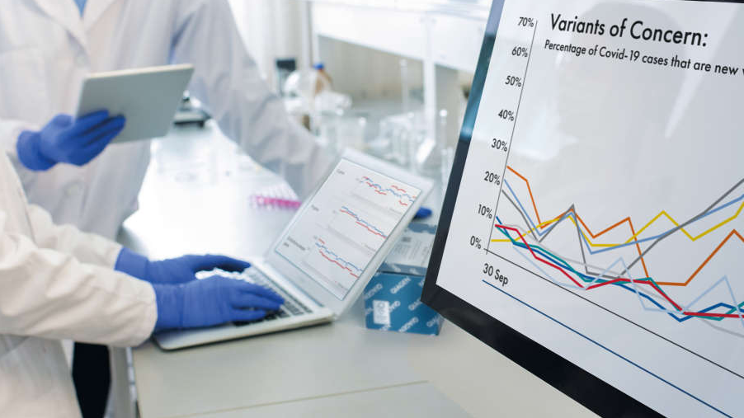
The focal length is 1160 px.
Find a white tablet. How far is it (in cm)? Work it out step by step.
Location: (138, 98)
Edges: (79, 105), (182, 93)
Span in pixels = sqrt((182 - 79)^2 + (105 - 93)^2) = 104 px
Actual span: about 16.9 cm
Depth = focal length * actual span / span in pixels = 1160 * 16.9 / 104 = 188.5 cm
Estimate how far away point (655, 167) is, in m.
1.088
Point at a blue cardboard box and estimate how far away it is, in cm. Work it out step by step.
Location: (402, 287)
Edges: (393, 330), (416, 223)
Span in pixels = sqrt((416 - 393)^2 + (330 - 223)^2) = 109 px
Actual span: about 14.2 cm
Depth = focal length * actual span / span in pixels = 1160 * 14.2 / 109 = 151.1 cm
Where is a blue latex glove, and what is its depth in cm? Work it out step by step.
Location: (173, 267)
Edges: (114, 267), (251, 265)
Span in pixels = sqrt((251 - 114)^2 + (267 - 265)^2) = 137 px
Actual span: about 19.7 cm
Depth = focal length * actual span / span in pixels = 1160 * 19.7 / 137 = 166.8 cm
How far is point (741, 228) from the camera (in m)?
1.032
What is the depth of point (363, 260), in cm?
154.7
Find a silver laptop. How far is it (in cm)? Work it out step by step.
Location: (327, 248)
Edges: (162, 347), (410, 172)
Span in pixels = sqrt((410 - 162)^2 + (347 - 172)^2) = 304 px
Actual span: about 41.9 cm
Depth = focal length * actual span / span in pixels = 1160 * 41.9 / 304 = 159.9 cm
